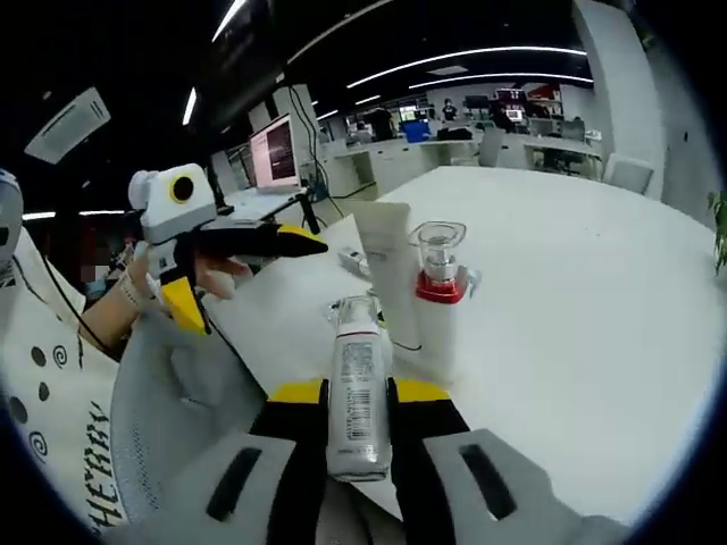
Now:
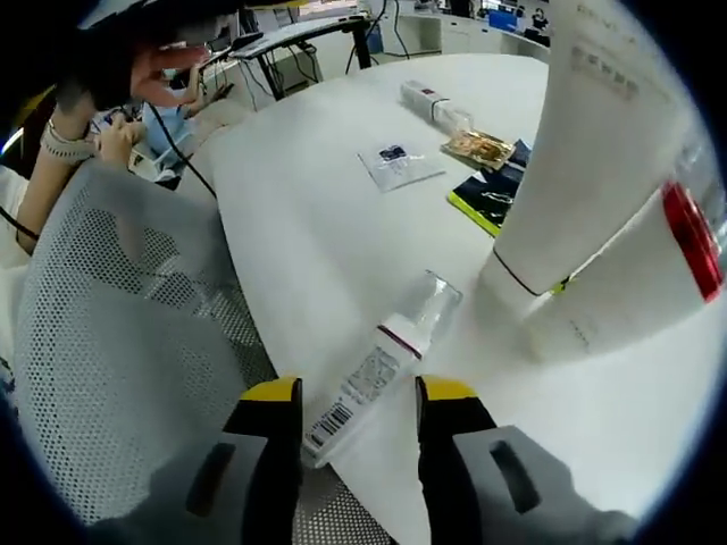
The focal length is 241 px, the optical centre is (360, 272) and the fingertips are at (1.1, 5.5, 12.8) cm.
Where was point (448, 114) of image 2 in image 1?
[367, 269]
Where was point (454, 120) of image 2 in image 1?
[372, 271]
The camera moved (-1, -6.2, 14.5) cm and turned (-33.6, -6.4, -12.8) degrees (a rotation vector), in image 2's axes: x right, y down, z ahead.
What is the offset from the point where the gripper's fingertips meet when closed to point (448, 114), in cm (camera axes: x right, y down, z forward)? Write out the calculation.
Same point in image 1: (367, 269)
Lens distortion: too large to triangulate
Depth ≈ 20.6 cm
Right of the camera ≈ 9.5 cm
Down from the camera ≈ -17.2 cm
Offset = (right, down, depth) - fingertips = (9.5, -17.2, 20.6) - (1.1, 5.5, 12.8) = (8.4, -22.7, 7.8) cm
Between the fingers? no
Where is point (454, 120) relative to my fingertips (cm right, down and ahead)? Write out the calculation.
Same point in image 1: (372, 271)
Lens distortion: too large to triangulate
Depth ≈ 20.5 cm
Right of the camera ≈ 10.1 cm
Down from the camera ≈ -16.2 cm
Offset = (right, down, depth) - fingertips = (10.1, -16.2, 20.5) - (1.1, 5.5, 12.8) = (9.0, -21.7, 7.7) cm
Between the fingers? no
